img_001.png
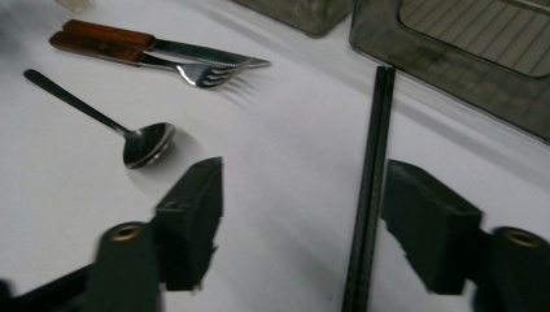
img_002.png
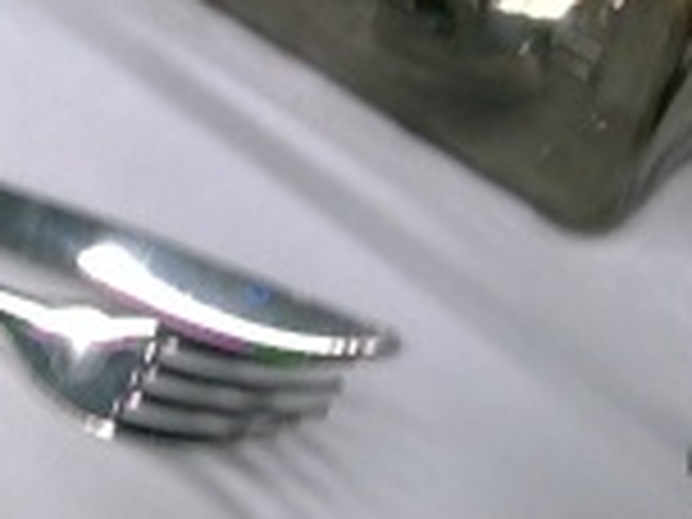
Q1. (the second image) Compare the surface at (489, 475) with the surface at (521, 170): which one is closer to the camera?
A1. surface at (489, 475)

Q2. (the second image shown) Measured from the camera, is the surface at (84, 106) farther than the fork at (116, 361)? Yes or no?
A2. yes

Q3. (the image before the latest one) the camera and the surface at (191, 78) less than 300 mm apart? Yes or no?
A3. yes

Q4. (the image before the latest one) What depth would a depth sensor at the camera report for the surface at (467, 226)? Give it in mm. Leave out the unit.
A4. 66

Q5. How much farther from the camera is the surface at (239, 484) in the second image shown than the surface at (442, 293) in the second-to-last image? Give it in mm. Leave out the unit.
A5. 94

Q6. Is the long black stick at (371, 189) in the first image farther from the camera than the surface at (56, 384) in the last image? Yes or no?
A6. no

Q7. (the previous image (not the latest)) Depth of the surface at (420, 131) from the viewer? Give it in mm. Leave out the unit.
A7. 168

